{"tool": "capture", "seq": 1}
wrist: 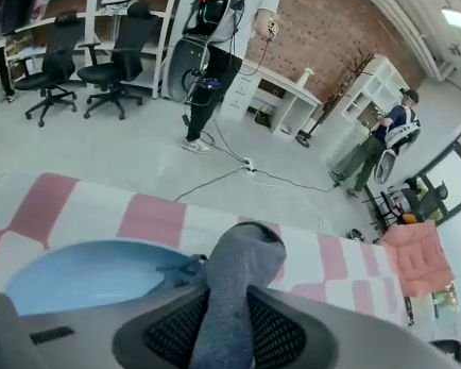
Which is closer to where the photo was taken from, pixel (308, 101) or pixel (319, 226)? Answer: Pixel (319, 226)
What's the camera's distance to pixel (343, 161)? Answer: 2.53 meters
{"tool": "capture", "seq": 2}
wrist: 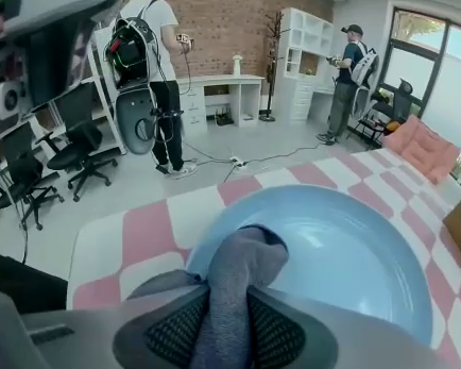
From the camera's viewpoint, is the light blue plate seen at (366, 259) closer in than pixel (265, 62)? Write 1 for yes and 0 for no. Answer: 1
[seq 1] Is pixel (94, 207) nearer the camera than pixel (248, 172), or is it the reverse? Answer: Pixel (94, 207)
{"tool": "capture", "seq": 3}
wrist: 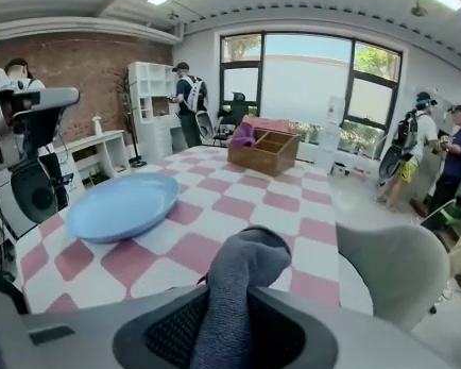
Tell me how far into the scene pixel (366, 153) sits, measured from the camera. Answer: 2.74 meters
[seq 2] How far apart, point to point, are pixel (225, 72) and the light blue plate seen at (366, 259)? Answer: 3.00 meters
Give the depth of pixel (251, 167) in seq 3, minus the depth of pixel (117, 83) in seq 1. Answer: -0.90 meters
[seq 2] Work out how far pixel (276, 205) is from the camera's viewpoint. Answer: 0.19 meters
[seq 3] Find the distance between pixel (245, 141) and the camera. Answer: 0.51 meters
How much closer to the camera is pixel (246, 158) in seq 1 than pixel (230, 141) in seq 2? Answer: 0.52 meters
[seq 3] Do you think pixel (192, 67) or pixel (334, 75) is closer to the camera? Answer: Pixel (334, 75)
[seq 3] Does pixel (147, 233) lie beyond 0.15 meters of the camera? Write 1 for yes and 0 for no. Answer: 1
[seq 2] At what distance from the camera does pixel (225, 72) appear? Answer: 2.43 meters
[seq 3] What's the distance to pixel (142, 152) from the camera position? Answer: 3.10 meters
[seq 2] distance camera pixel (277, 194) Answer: 0.19 meters
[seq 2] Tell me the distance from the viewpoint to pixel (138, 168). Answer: 1.71 meters
